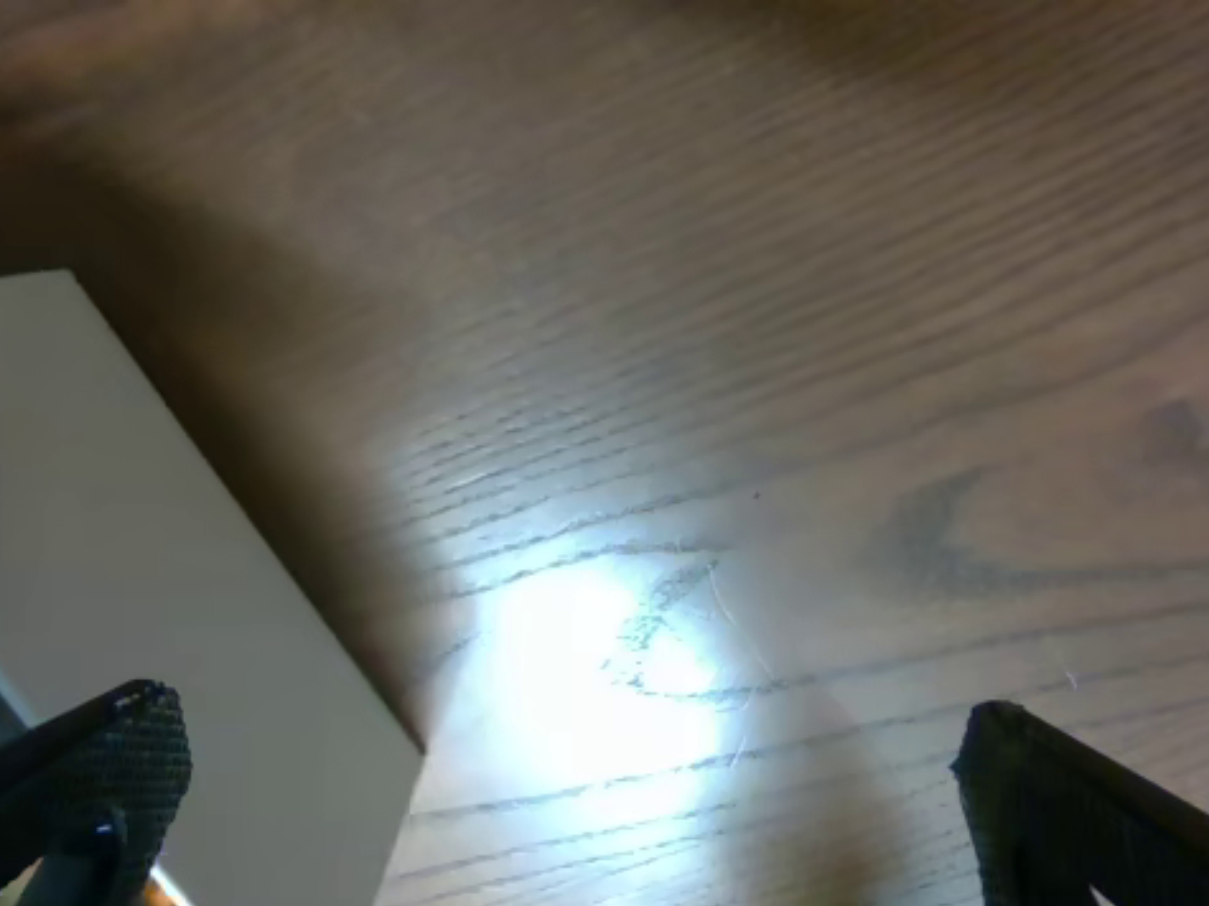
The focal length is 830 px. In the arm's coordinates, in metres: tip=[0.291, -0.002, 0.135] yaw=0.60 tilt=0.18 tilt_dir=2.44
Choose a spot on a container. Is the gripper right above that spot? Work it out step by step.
Container: at (39, 510)
Where the gripper would land: (592, 445)
Gap right in the image: about -0.125 m
Gap up in the image: about -0.003 m
Image right, in the arm's axes = (cos(yaw), sin(yaw)) = (cos(0.60), sin(0.60)) = (0.825, 0.565)
Image up, in the arm's axes = (-sin(yaw), cos(yaw)) = (-0.565, 0.825)
Move = gap right * image right + gap up * image up = -0.125 * (0.825, 0.565) + (-0.003) * (-0.565, 0.825) = (-0.101, -0.073) m
Target = tip + move = (0.291, -0.002) + (-0.101, -0.073) = (0.190, -0.075) m
Length of the move = sqrt((-0.101)^2 + (-0.073)^2) = 0.125 m
Lined up (within 0.02 m)? 0.125 >= 0.02, so no
